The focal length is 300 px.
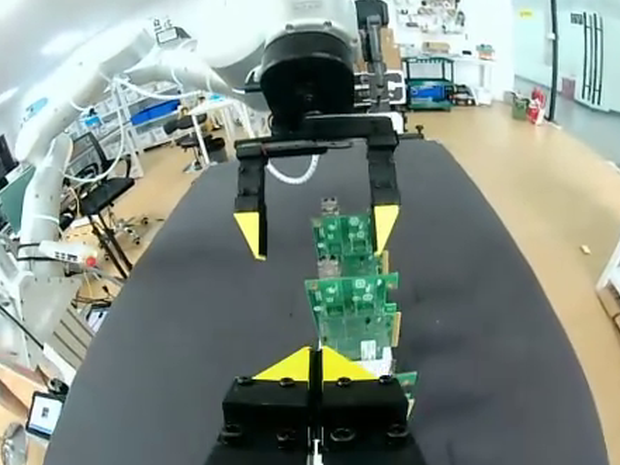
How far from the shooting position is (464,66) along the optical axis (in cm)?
337.0

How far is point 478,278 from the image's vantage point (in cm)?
35.0

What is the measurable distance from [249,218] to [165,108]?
170.52 inches

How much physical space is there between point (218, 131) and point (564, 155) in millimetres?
3660

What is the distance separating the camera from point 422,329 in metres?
0.31

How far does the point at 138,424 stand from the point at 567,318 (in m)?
1.50

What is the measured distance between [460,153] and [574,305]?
1.71 m

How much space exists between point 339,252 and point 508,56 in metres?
4.86

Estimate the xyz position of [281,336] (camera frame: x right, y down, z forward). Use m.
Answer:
(-0.035, 0.125, 0.342)

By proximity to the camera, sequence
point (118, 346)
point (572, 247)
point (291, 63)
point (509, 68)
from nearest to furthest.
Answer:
point (291, 63) < point (118, 346) < point (572, 247) < point (509, 68)

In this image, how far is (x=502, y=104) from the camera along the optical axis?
3.47m

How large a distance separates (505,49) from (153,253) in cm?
492.1

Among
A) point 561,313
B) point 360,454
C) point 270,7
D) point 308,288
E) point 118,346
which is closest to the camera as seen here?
point 360,454

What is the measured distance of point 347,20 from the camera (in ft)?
0.74

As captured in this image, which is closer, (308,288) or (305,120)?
(308,288)

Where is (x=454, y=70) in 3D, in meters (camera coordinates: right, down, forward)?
(2.026, -2.353, 3.433)

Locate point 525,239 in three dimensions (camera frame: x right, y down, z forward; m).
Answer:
(1.198, 0.028, 1.347)

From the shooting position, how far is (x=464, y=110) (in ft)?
10.79

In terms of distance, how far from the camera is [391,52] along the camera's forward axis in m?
2.48

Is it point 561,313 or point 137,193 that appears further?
point 137,193

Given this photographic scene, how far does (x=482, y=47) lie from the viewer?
10.240 ft

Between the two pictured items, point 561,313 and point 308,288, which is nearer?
point 308,288

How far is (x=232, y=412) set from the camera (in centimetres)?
6.9
